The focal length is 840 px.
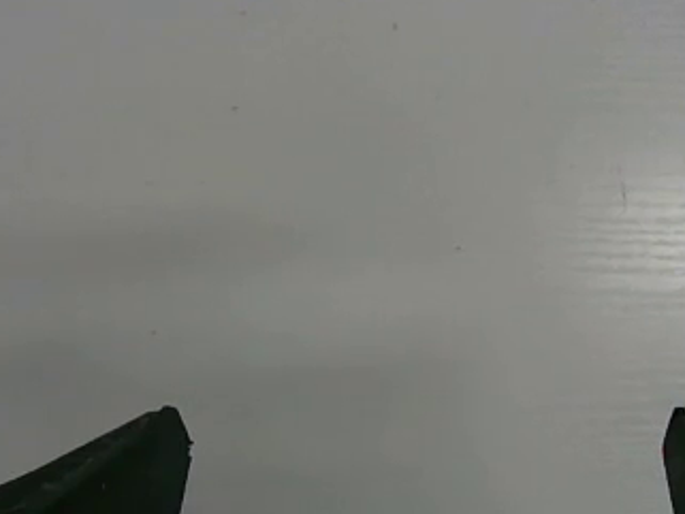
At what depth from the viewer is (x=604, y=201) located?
27.2 cm

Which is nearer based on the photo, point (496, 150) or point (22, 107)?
point (496, 150)

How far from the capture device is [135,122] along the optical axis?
0.296 metres

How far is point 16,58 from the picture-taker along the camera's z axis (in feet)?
0.990

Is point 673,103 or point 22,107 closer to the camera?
point 673,103

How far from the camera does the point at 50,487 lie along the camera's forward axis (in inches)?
4.33

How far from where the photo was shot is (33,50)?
0.301 m

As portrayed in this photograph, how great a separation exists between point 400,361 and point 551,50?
115 mm

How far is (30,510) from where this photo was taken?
10.1 cm

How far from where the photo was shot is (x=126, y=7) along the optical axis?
0.972 feet

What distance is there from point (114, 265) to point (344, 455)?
0.331 ft

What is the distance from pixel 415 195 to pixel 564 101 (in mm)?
58

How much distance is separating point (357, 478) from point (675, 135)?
0.517ft

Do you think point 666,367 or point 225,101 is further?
point 225,101

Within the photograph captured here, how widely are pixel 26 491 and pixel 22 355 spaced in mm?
204

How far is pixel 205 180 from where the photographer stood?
0.292 m

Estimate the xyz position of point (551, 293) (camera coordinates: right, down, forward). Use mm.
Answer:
(70, 12, 275)

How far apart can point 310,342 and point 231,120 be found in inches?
3.09

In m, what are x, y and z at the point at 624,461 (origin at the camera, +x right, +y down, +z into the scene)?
(0.095, 0.069, 0.270)

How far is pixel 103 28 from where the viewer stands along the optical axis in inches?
11.71

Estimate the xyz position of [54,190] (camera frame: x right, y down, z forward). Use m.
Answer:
(-0.096, -0.021, 0.299)
